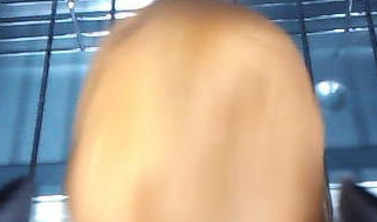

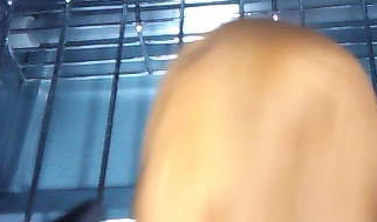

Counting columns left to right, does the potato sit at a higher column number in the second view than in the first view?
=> yes
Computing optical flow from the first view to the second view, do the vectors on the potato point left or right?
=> right
